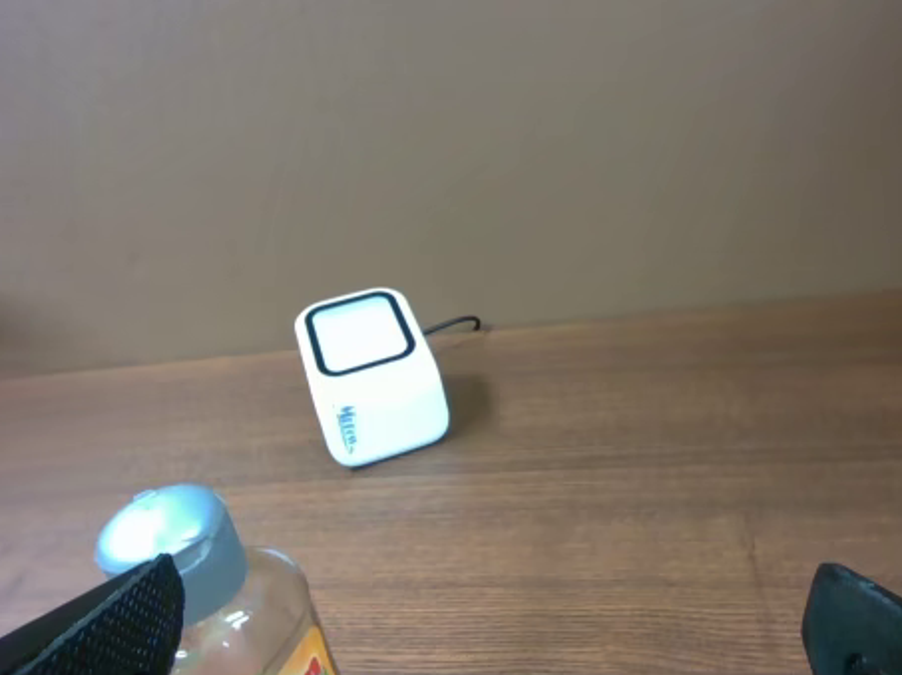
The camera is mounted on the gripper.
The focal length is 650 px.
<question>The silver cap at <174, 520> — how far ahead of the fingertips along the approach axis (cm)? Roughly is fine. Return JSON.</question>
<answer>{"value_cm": 6}</answer>
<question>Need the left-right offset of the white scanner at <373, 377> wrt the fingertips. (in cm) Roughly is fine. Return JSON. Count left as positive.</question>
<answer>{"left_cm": 9}</answer>
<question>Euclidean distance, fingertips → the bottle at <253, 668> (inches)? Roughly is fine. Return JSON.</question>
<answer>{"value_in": 4}</answer>
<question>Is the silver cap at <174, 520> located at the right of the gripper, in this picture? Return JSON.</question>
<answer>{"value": false}</answer>
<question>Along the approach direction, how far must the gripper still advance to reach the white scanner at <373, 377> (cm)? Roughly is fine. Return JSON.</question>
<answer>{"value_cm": 33}</answer>
